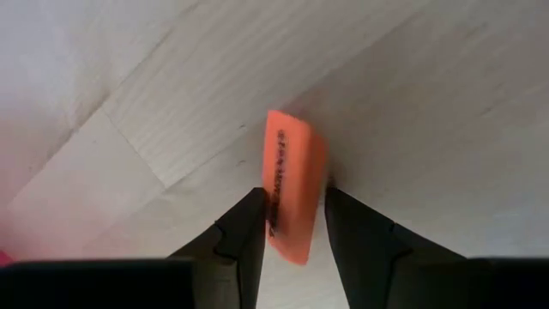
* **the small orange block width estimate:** 2.1 cm.
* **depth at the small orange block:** 9.7 cm.
